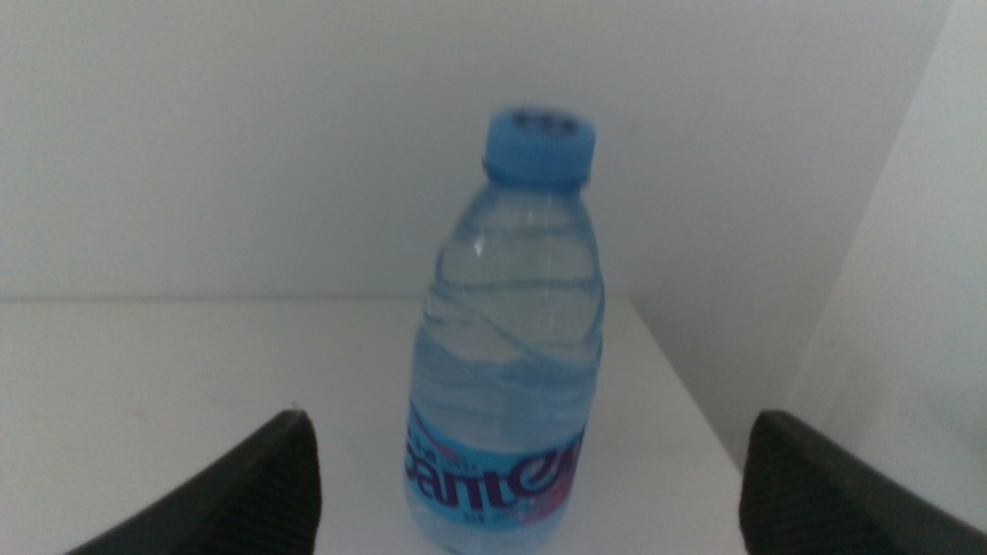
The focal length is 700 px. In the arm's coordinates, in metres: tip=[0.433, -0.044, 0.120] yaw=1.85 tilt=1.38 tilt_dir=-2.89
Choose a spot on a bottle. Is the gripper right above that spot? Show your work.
Bottle: pixel (509, 355)
Where the gripper would land: below the picture
Gap right in the picture ≈ 0.003 m
Gap up in the picture ≈ 0.074 m
Picture right, in the arm's axes = (cos(yaw), sin(yaw)) = (cos(1.85), sin(1.85)) = (-0.276, 0.961)
Picture up, in the arm's axes = (-sin(yaw), cos(yaw)) = (-0.961, -0.276)
Move = gap right × picture right + gap up × picture up = 0.003 × (-0.276, 0.961) + 0.074 × (-0.961, -0.276) = (-0.072, -0.018) m
Goal = tip + move = (0.433, -0.044) + (-0.072, -0.018) = (0.361, -0.062) m
Length of the move = √((-0.072)² + (-0.018)²) = 0.074 m
Lined up (within 0.02 m)? 0.074 ≥ 0.02, so no
